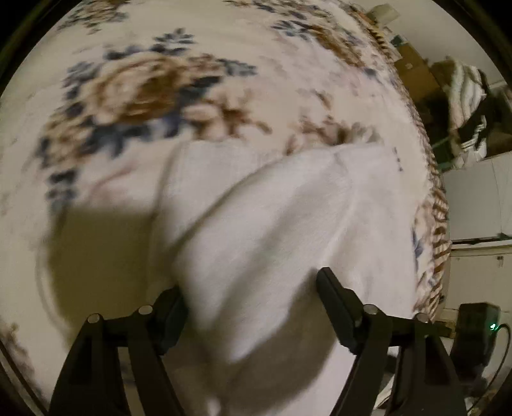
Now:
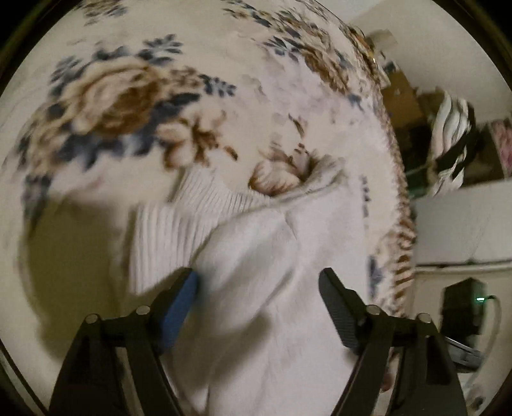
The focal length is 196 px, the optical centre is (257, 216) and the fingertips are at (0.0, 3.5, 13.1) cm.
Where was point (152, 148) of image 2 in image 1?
[181, 130]
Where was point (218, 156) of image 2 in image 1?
[251, 132]
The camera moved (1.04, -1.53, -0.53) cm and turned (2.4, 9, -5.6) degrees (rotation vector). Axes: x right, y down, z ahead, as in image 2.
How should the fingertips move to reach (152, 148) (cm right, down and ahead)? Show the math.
In image 1: (181, 130)
Lens distortion: too large to triangulate
Estimated depth ≈ 13.1 cm
Right of the camera ≈ -8.2 cm
Down from the camera ≈ -5.3 cm
From the fingertips = (right, down, depth) − fingertips = (-8.2, -5.3, 13.1) − (0.0, 3.5, 13.1) = (-8.2, -8.8, 0.0) cm
Would the fingertips close on that exact spot? no
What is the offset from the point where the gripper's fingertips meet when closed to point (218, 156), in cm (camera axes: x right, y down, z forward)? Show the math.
In image 1: (251, 132)
Lens distortion: too large to triangulate
Estimated depth ≈ 16.0 cm
Right of the camera ≈ -3.3 cm
Down from the camera ≈ -5.1 cm
From the fingertips = (right, down, depth) − fingertips = (-3.3, -5.1, 16.0) − (0.0, 3.5, 13.1) = (-3.3, -8.6, 2.9) cm
Would the fingertips close on that exact spot? no
